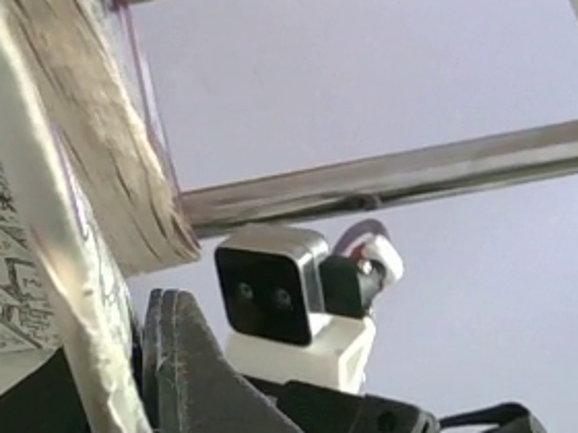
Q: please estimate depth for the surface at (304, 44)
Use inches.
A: ~32.0 in.
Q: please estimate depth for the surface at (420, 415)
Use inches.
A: ~11.8 in.
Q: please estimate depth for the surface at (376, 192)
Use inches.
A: ~16.5 in.
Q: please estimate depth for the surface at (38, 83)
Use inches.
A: ~10.7 in.
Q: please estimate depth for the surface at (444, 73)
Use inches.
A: ~32.1 in.
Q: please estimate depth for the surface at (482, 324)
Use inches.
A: ~32.8 in.
